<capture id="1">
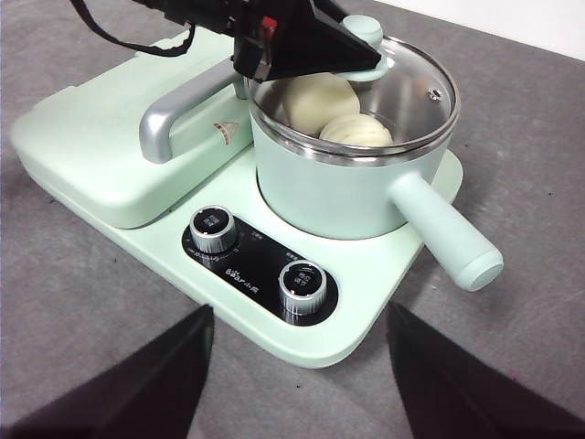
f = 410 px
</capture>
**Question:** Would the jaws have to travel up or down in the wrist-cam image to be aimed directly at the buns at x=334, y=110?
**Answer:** The answer is up.

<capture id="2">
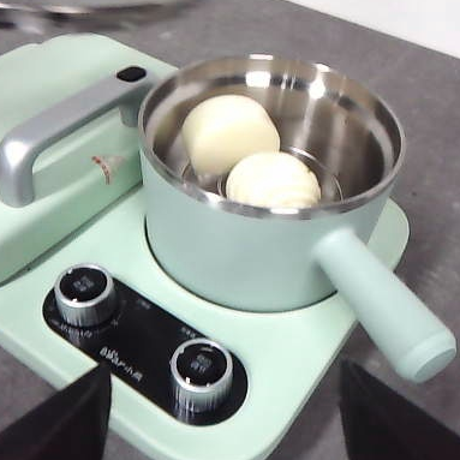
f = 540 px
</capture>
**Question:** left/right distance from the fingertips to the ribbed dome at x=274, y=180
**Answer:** Probably 0.028 m right.

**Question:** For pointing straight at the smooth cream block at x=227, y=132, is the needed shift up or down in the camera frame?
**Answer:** Shift up.

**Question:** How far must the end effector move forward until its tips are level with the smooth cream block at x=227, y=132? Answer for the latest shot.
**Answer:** Around 0.244 m forward.

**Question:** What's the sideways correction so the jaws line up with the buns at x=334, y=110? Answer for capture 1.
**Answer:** 0.028 m right to line up with the buns at x=334, y=110.

